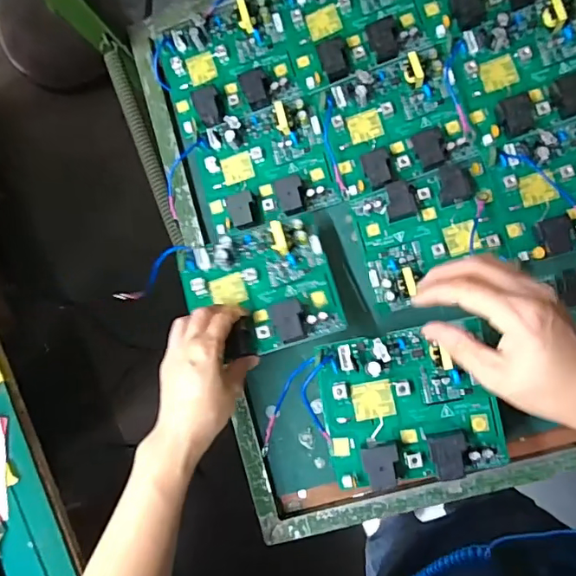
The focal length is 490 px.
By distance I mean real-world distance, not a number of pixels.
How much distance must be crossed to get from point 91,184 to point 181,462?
3.960 ft

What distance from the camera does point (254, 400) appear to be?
47.8cm

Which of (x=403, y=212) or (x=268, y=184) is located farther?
(x=268, y=184)

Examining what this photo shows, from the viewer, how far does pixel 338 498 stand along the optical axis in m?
0.455

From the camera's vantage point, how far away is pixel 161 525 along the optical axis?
0.329 m

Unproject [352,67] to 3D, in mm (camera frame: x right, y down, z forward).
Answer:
(63, -215, 487)

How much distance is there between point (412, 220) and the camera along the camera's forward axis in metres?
0.467

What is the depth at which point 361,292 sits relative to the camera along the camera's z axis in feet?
1.553

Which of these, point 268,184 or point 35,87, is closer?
point 268,184

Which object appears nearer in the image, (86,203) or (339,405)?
(339,405)

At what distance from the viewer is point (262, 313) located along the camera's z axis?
440 mm

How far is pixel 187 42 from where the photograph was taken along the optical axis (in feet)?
1.711

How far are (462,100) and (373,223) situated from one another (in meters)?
0.139

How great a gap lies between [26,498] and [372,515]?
1.046 feet

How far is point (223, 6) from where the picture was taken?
51.6cm

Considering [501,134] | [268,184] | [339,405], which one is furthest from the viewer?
[268,184]

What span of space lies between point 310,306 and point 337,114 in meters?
0.192

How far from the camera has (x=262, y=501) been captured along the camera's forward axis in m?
0.458

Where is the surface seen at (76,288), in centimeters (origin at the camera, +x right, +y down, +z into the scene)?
(-56.5, 0.1, 133.9)

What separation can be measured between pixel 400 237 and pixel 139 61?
33.1 centimetres

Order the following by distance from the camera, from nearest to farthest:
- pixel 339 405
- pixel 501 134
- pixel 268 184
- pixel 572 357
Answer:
pixel 572 357 → pixel 339 405 → pixel 501 134 → pixel 268 184

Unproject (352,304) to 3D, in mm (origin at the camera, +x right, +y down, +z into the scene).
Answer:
(64, 17, 484)

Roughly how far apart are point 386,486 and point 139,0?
4.590 ft
